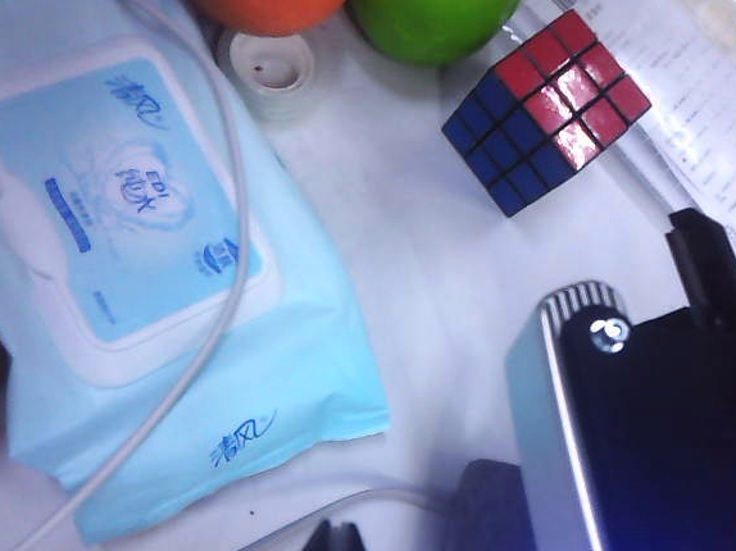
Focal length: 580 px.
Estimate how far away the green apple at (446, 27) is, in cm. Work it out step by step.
Real size ≈ 6.5 cm
Opposite edges: (358, 27), (500, 27)
Apparent size = 500 - 358 = 142 px
Depth = focal length * real size / apparent size = 580 * 6.5 / 142 = 26.5 cm
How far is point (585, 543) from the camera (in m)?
0.104
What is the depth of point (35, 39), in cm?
20.4
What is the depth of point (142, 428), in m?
0.188
